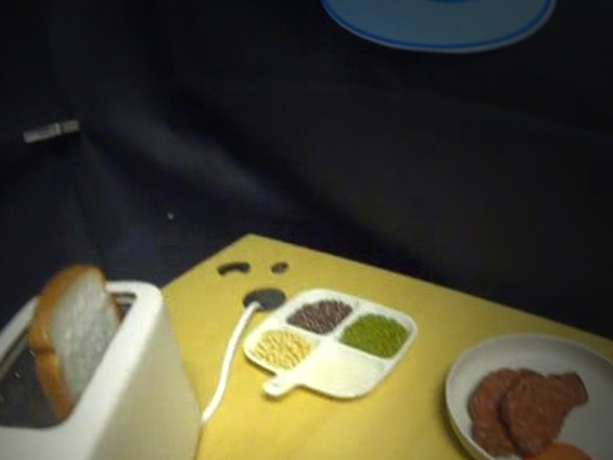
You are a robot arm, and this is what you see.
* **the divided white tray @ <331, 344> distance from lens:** 53.4 cm
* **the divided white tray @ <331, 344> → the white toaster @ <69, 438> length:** 33.8 cm
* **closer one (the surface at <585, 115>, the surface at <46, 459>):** the surface at <46, 459>
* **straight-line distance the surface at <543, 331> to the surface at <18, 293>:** 83.5 cm
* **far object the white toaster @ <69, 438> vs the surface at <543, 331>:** the surface at <543, 331>
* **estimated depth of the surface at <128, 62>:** 84.2 cm
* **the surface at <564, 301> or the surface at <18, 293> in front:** the surface at <564, 301>
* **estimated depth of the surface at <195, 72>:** 78.9 cm
